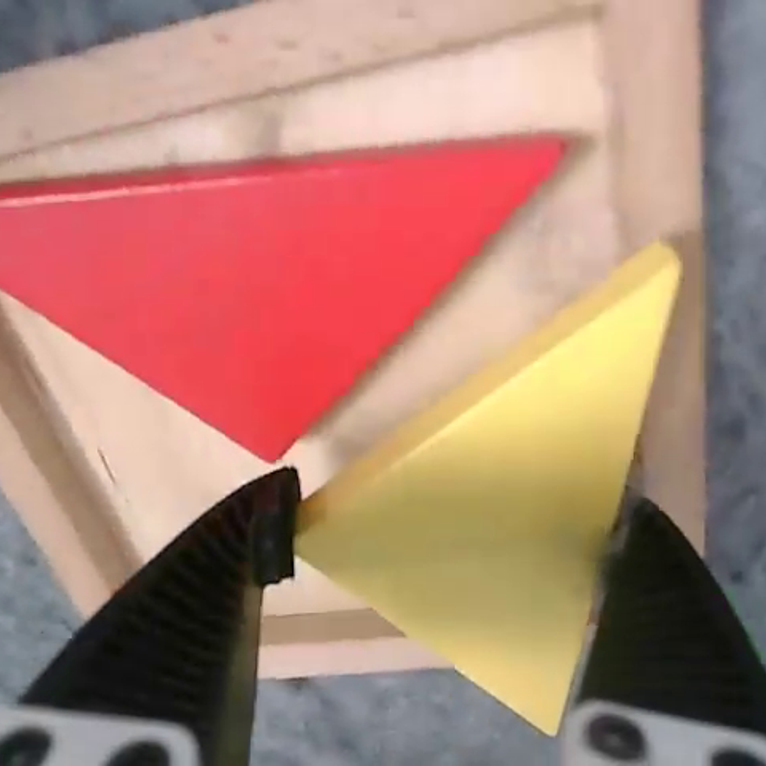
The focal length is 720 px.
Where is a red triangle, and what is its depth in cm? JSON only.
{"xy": [248, 286], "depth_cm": 11.0}
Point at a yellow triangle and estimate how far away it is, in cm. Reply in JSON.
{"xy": [468, 527], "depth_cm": 10.8}
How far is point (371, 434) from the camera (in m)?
0.131
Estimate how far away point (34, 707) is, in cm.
7.5
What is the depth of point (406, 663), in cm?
15.0
